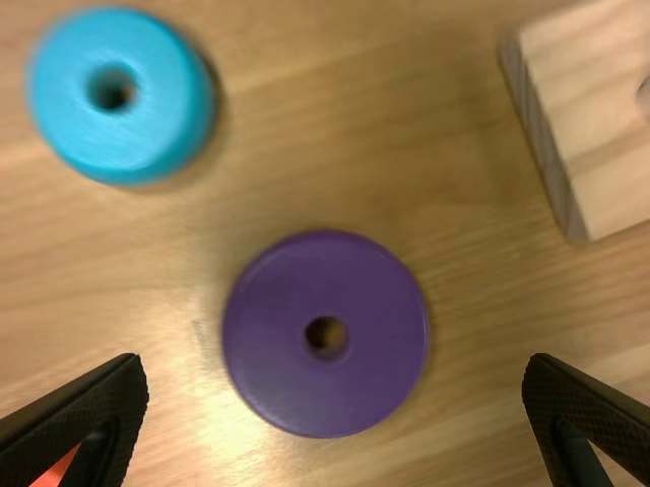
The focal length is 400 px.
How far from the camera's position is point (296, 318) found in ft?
0.463

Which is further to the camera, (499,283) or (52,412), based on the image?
(499,283)

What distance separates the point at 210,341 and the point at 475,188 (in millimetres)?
124

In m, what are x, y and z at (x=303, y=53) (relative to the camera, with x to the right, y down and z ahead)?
(-0.010, -0.075, 0.157)

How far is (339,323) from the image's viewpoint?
0.514 ft

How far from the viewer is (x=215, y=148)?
0.513 ft

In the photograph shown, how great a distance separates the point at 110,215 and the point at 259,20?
97mm

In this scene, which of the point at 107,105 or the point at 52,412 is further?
the point at 107,105

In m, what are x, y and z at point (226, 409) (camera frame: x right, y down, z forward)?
(-0.041, 0.068, 0.159)

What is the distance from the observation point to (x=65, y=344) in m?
0.155

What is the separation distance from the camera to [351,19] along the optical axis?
158 millimetres

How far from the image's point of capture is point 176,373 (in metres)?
0.157

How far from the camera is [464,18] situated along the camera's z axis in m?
0.161

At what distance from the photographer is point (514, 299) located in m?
0.165

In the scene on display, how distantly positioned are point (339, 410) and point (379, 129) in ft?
0.357

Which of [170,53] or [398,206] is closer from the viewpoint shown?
[170,53]
